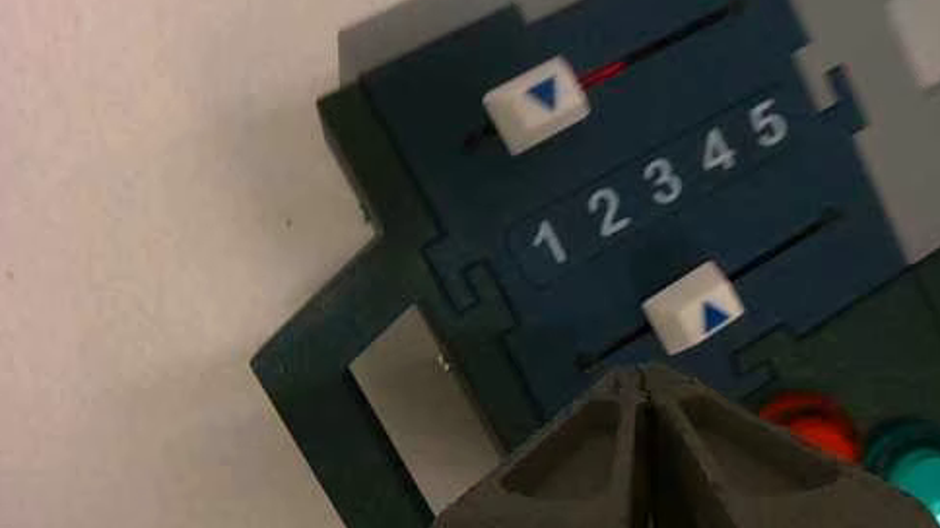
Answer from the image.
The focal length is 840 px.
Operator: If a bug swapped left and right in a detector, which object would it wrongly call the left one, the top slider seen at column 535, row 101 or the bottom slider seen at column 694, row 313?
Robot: the bottom slider
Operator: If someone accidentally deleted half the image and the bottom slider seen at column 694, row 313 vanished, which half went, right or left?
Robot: right
